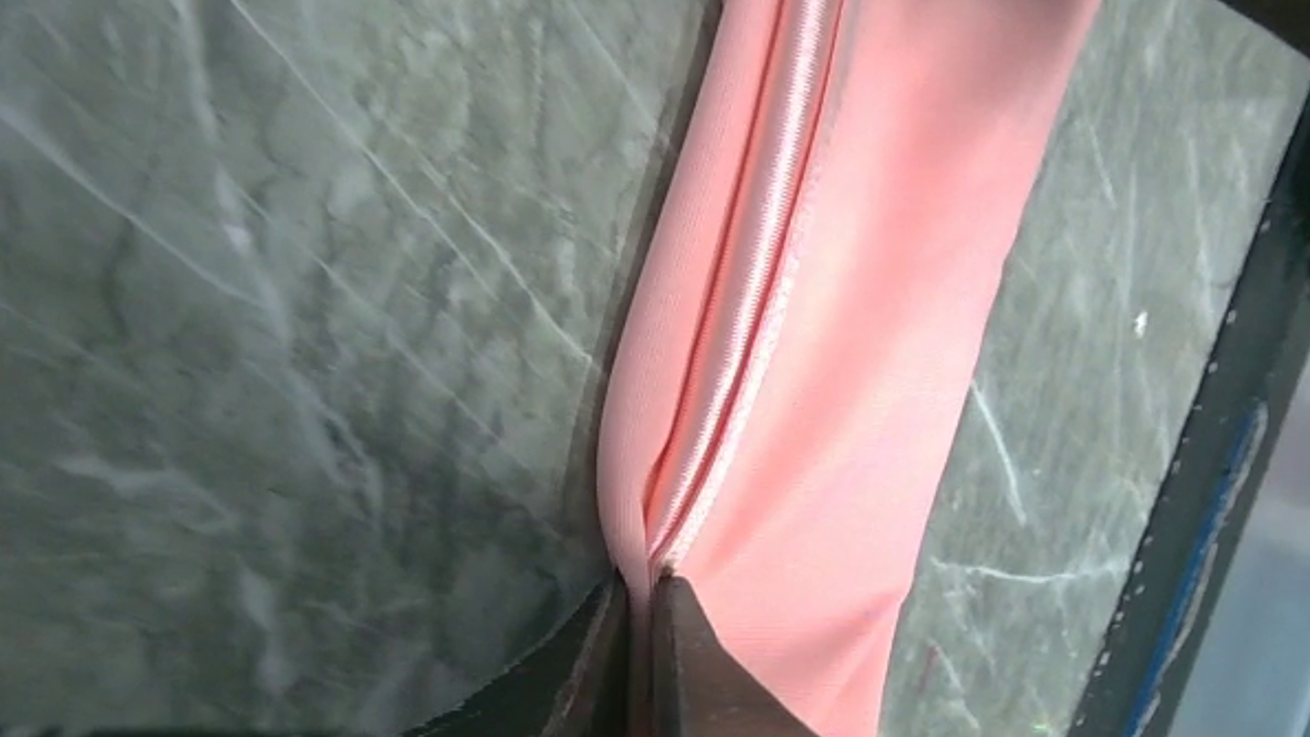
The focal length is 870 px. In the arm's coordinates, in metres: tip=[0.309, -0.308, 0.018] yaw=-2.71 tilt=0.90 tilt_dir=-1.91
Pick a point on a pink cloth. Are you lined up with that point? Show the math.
Pink cloth: pixel (883, 93)
Spot straight below the gripper: (620, 585)
Offset right in the picture ≈ 0.051 m
Offset up in the picture ≈ 0.085 m
Picture right, in the arm's axes = (cos(yaw), sin(yaw)) = (cos(-2.71), sin(-2.71)) = (-0.908, -0.418)
Picture up, in the arm's axes = (-sin(yaw), cos(yaw)) = (0.418, -0.908)
Move = offset right × picture right + offset up × picture up = 0.051 × (-0.908, -0.418) + 0.085 × (0.418, -0.908) = (-0.011, -0.098) m
Goal = tip + move = (0.309, -0.308) + (-0.011, -0.098) = (0.298, -0.406) m
Distance to move = √((-0.011)² + (-0.098)²) = 0.099 m
Lined up (within 0.02 m)? 0.099 ≥ 0.02, so no
